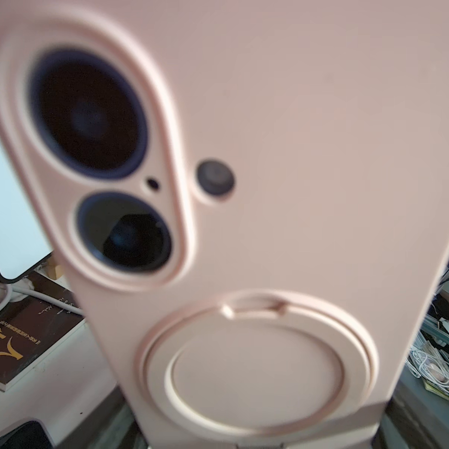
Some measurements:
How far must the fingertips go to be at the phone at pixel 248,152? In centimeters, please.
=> 8.2 cm
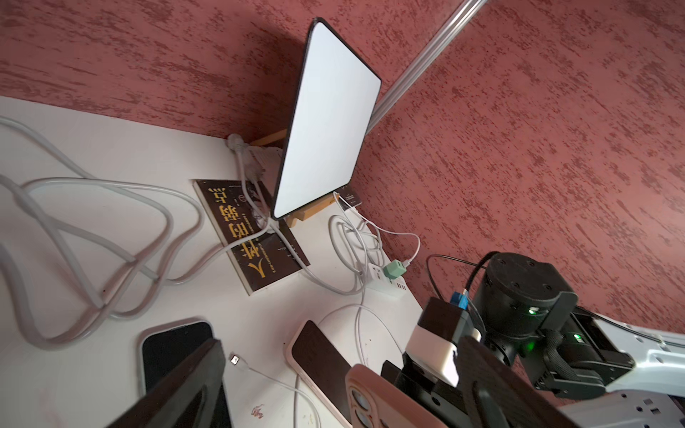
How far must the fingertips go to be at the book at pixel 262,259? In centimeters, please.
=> 34.4 cm
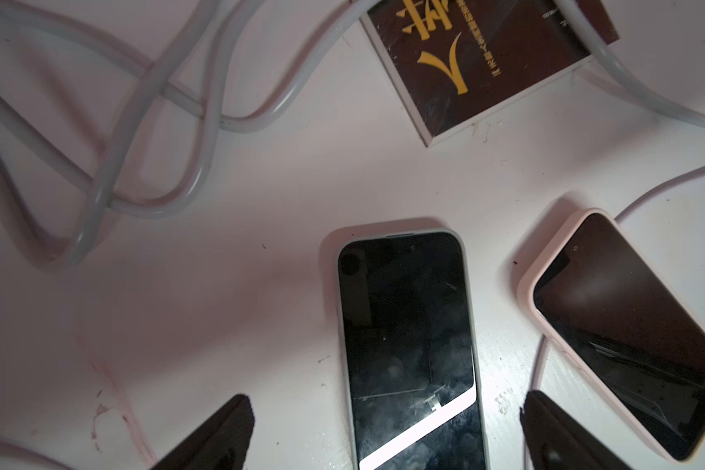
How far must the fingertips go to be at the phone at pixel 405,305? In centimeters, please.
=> 6.2 cm
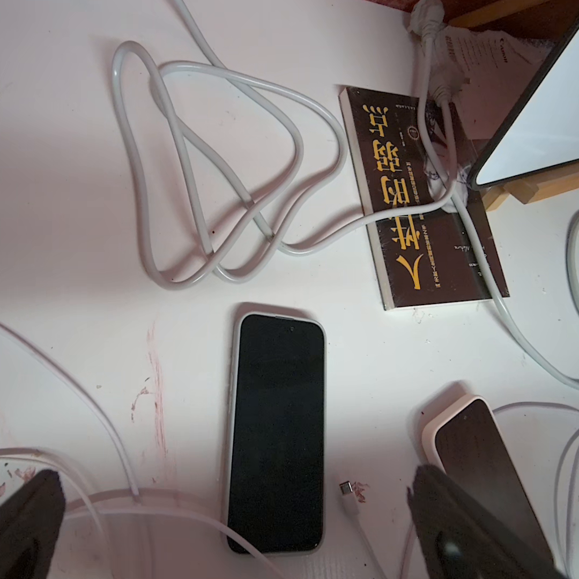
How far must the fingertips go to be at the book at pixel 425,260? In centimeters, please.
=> 30.1 cm
